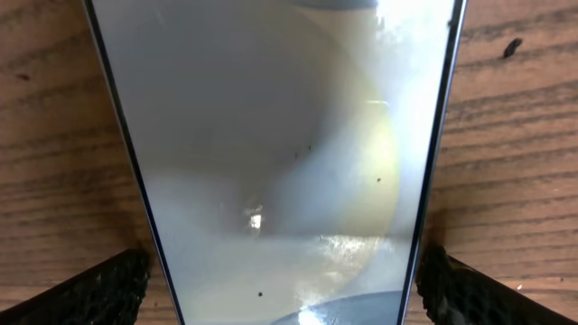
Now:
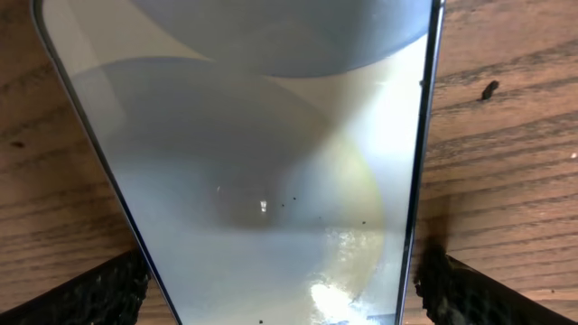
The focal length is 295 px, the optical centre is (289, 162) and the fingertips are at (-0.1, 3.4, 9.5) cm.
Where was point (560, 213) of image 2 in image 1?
[573, 189]
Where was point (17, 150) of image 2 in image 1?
[23, 82]
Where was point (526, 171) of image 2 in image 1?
[543, 140]
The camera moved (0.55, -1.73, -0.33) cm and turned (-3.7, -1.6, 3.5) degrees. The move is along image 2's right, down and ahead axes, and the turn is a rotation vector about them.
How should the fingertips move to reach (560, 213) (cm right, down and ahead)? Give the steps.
In image 1: (573, 189)
Lens distortion: small
Without the rotation = (573, 189) rotated by (3.7, 1.6, -3.5) degrees = (589, 152)
Shift in y = 152 − 213 = -61 px
Pixels from centre = 152 − 162 = -10 px
Depth = (focal length × move down − pixels from centre × move ahead) ÷ shift = (295 × (-1.73) − (-10) × (-0.33)) ÷ (-61) = (-510.35 − 3.3) ÷ (-61) = -513.65 ÷ (-61) = 8.4 cm
Right of the camera = (x − centre x) × depth ÷ focal length = (560 − 289) × 8.4 ÷ 295 = 7.7 cm
Down from the camera = (y − centre y) × depth ÷ focal length = (213 − 162) × 8.4 ÷ 295 = 1.5 cm
Offset = (right, down, depth) − fingertips = (7.7, 1.5, 8.4) − (-0.1, 3.4, 9.5) = (7.8, -1.9, -1.1) cm
Would closing now pinch that exact spot? no
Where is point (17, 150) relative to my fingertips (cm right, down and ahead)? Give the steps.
In image 1: (23, 82)
Lens distortion: small
Without the rotation = (23, 82) rotated by (3.7, 1.6, -3.5) degrees = (28, 80)
Shift in y = 80 − 150 = -70 px
Pixels from centre = 80 − 162 = -82 px
Depth = (focal length × move down − pixels from centre × move ahead) ÷ shift = (295 × (-1.73) − (-82) × (-0.33)) ÷ (-70) = (-510.35 − 27.06) ÷ (-70) = -537.41 ÷ (-70) = 7.7 cm
Right of the camera = (x − centre x) × depth ÷ focal length = (17 − 289) × 7.7 ÷ 295 = -7.1 cm
Down from the camera = (y − centre y) × depth ÷ focal length = (150 − 162) × 7.7 ÷ 295 = -0.3 cm
Offset = (right, down, depth) − fingertips = (-7.1, -0.3, 7.7) − (-0.1, 3.4, 9.5) = (-7.0, -3.7, -1.8) cm
Would closing now pinch that exact spot? no
